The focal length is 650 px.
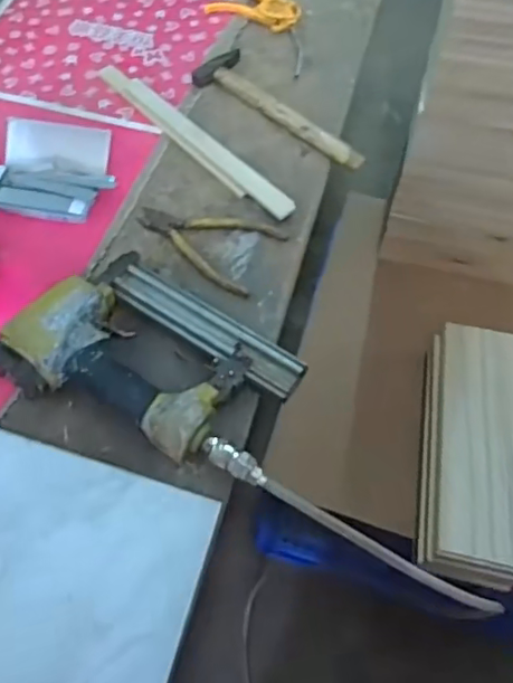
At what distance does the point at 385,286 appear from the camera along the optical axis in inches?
38.55

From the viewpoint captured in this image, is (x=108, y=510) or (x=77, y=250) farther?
(x=77, y=250)

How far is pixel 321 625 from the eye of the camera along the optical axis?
44.08 inches

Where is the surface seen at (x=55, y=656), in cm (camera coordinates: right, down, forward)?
(-14.4, 21.9, 47.7)

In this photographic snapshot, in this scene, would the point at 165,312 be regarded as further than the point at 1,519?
Yes

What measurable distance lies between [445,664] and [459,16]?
0.944m

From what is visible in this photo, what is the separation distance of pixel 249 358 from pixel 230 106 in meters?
0.355

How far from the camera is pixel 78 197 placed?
680mm

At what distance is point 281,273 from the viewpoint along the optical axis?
0.646 m

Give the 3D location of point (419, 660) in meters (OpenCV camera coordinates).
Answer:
(0.251, 0.490, 1.100)

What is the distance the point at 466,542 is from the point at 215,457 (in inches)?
13.44

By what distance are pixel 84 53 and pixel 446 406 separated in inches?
25.31

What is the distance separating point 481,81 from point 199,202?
1.044ft

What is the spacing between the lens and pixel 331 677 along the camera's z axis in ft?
3.627

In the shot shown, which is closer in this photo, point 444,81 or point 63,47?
point 444,81

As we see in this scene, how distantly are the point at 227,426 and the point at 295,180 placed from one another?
0.295 meters

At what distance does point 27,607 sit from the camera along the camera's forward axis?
49.0 centimetres

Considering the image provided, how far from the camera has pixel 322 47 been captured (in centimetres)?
81.0

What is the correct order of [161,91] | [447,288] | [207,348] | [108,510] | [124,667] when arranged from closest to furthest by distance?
[124,667]
[108,510]
[207,348]
[161,91]
[447,288]

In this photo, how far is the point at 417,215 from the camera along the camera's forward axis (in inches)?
34.47

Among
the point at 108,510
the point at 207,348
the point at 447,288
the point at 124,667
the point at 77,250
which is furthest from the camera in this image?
the point at 447,288

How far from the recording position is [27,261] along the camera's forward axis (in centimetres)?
65.0

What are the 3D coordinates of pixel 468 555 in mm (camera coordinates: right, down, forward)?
(218, 216, 721)
